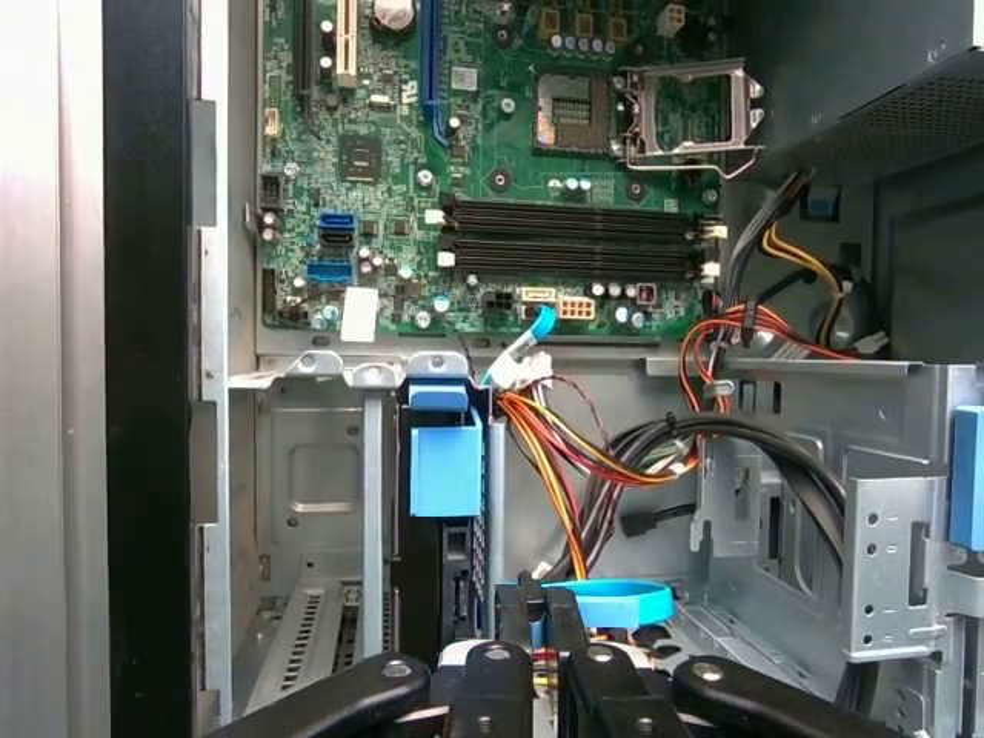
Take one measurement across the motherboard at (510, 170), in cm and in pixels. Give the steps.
Real size ≈ 23.7 cm
Edge pixels: (262, 170), (712, 170)
Size in the image = 712 − 262 = 450 px
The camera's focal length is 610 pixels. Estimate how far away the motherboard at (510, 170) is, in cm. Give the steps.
Depth = focal length × real size ÷ size in the image = 610 × 23.7 ÷ 450 = 32.1 cm
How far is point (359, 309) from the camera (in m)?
0.249
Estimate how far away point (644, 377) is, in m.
0.347
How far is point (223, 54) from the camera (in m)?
0.153
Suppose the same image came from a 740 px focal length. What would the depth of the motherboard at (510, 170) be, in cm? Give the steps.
Depth = focal length × real size ÷ size in the image = 740 × 23.7 ÷ 450 = 39.0 cm
